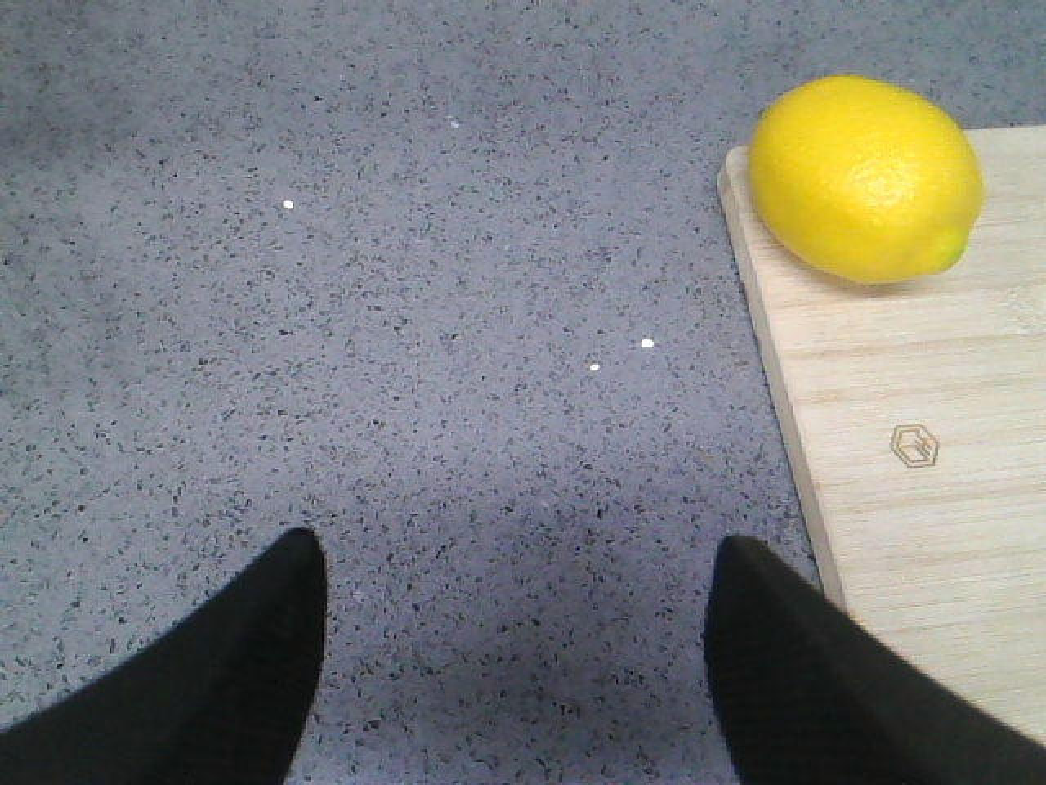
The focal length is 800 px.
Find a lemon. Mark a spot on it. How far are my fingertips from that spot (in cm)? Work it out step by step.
Where the fingertips would meet: at (521, 588), depth ≈ 11.6 cm
Lemon: at (862, 170), depth ≈ 27.1 cm
Ahead = object depth - fingertip depth = 27.1 - 11.6 = 15.5 cm
Right of the fingertips ≈ 11.3 cm
Down from the fingertips ≈ -9.6 cm
Total distance = √(ahead² + right² + down²) = √(15.5² + 11.3² + (-9.6)²) = 21.4 cm
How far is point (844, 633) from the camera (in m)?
0.088
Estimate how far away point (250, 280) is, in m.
0.331
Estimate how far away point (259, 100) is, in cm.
36.9
